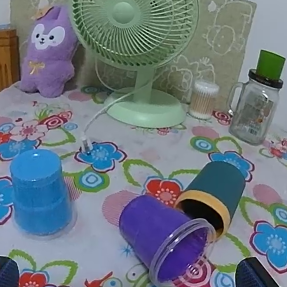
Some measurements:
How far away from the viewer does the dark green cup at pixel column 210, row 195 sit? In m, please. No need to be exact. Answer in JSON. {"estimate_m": 0.28}
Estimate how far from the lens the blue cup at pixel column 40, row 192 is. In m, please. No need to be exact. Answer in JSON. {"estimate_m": 0.25}
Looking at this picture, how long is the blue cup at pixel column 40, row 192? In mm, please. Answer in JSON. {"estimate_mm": 92}
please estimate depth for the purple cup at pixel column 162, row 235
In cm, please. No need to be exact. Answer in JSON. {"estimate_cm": 23}
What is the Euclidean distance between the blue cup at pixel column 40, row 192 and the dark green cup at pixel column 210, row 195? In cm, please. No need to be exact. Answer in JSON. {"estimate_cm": 18}
